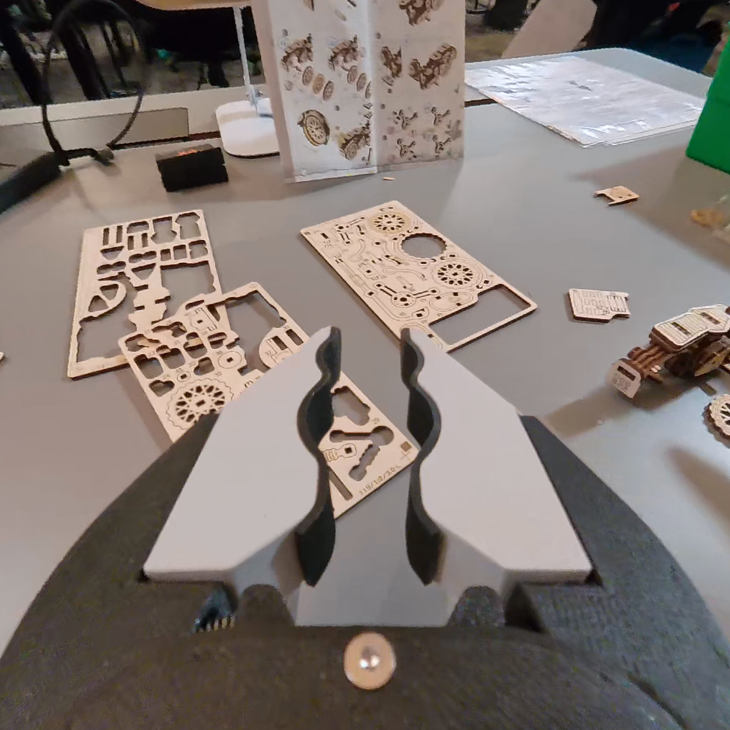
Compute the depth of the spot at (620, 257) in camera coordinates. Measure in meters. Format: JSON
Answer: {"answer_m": 0.305}
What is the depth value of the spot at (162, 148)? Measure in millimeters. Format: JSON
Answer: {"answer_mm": 460}
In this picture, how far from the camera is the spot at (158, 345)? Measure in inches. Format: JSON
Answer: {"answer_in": 9.9}
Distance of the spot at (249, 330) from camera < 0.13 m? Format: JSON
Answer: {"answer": false}
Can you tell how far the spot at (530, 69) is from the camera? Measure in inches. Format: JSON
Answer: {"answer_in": 24.4}
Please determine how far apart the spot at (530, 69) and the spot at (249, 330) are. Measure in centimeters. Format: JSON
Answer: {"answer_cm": 62.2}
